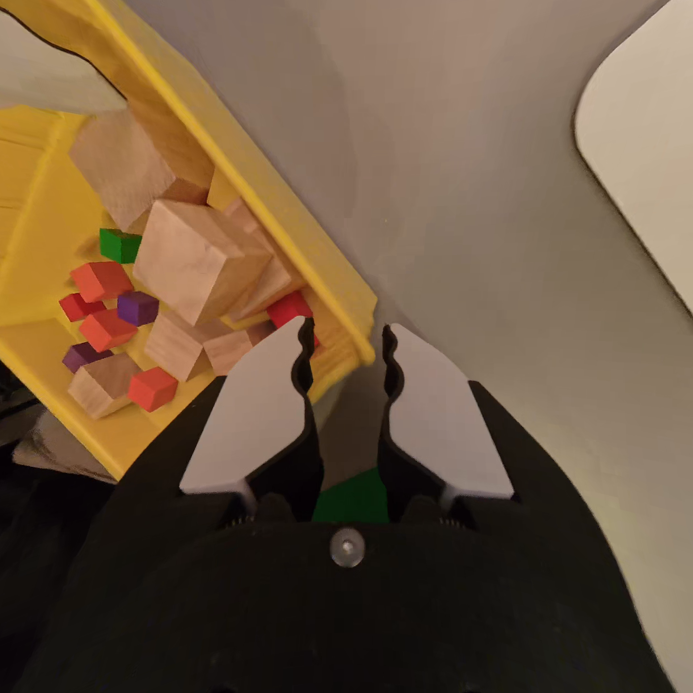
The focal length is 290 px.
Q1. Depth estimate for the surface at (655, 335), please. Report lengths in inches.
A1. 6.6 in

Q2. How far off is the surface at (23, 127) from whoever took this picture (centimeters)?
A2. 16.2 cm

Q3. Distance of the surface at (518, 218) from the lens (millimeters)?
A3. 167 mm

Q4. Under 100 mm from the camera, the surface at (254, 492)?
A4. yes

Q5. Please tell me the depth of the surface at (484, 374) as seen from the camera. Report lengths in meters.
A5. 0.201 m

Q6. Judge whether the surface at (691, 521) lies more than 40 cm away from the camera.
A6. no

